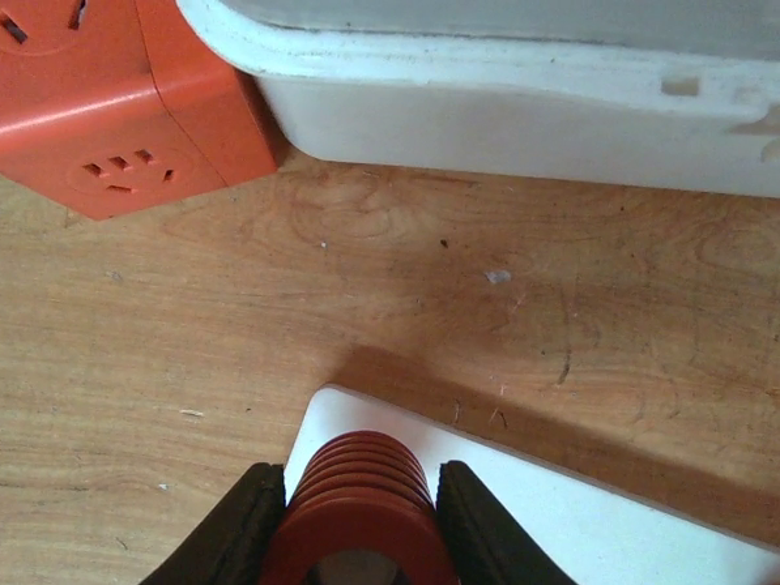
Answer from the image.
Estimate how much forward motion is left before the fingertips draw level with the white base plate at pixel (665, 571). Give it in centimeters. 2.0 centimeters
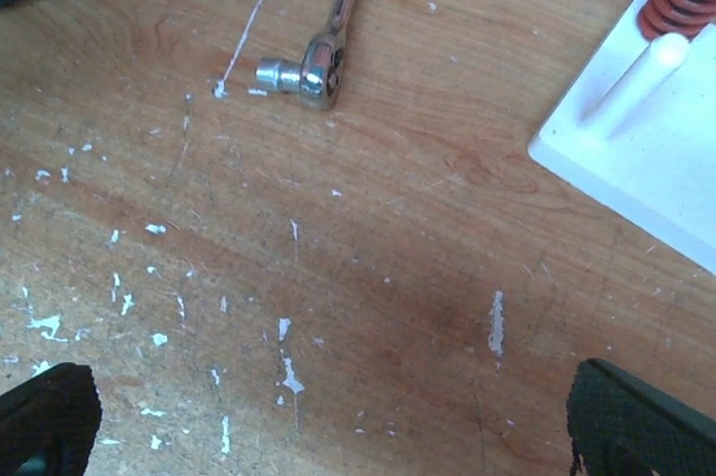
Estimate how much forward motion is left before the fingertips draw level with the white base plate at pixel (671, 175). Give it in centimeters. 14.2 centimeters
